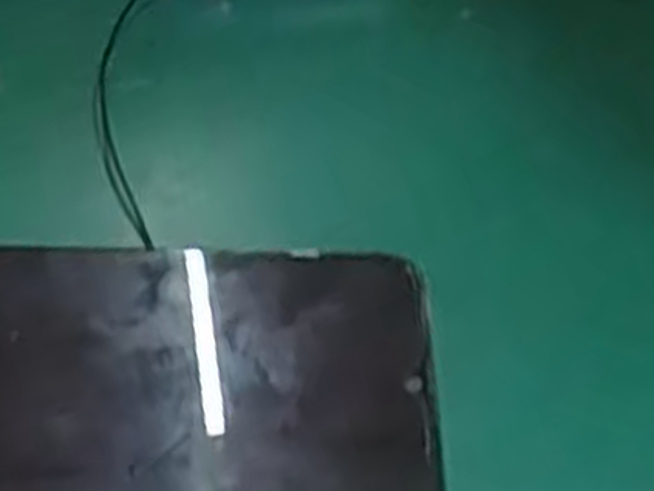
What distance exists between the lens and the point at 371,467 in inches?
9.63

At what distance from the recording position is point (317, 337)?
0.869 feet

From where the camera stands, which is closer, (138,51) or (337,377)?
(337,377)

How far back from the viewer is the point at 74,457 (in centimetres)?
24.0

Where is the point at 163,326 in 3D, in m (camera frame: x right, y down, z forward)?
(-0.036, 0.018, 0.261)

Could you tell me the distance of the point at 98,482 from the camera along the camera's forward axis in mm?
237

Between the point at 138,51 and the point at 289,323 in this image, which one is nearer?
the point at 289,323

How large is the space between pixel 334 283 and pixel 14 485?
84 millimetres

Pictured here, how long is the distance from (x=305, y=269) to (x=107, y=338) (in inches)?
1.88

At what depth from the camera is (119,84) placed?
1.052 feet

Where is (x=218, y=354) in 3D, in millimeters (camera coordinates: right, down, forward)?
(-23, 23, 258)

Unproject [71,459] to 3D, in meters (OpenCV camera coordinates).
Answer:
(-0.051, 0.043, 0.240)

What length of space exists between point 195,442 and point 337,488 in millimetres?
30

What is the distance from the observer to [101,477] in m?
0.237

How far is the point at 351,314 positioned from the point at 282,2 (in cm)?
12.1

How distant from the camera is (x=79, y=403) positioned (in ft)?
0.815

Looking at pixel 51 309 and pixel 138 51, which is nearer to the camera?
pixel 51 309

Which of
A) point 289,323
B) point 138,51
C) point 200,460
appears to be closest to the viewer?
point 200,460

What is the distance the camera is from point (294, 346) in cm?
26.2

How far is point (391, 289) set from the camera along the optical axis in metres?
0.273

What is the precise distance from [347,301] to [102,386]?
57 millimetres

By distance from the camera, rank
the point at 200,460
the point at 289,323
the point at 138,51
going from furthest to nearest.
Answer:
the point at 138,51
the point at 289,323
the point at 200,460

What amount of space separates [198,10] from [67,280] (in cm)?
10.9
